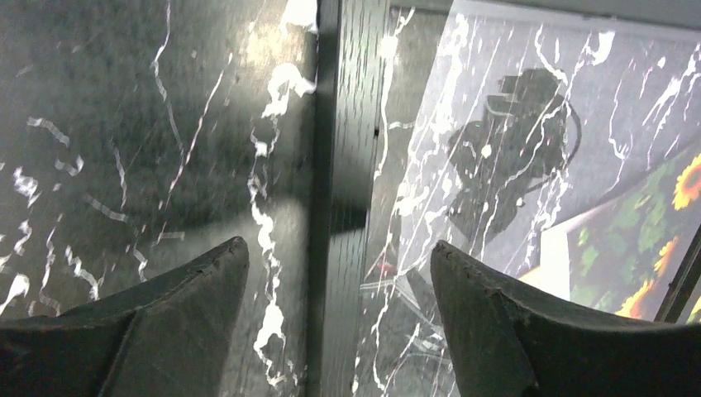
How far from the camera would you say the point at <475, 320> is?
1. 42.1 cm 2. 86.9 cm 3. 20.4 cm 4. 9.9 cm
4
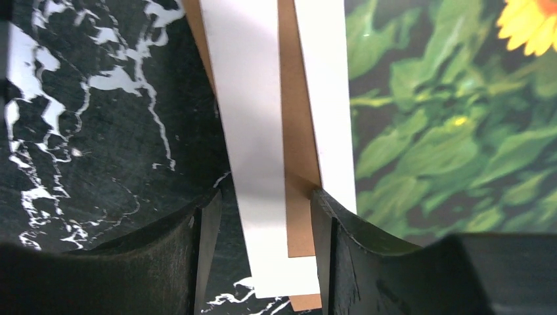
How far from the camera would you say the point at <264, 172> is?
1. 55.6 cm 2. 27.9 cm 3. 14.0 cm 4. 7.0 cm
3
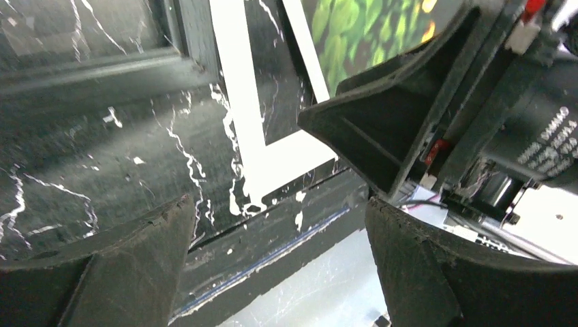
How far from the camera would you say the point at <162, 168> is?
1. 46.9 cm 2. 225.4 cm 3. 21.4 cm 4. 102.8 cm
3
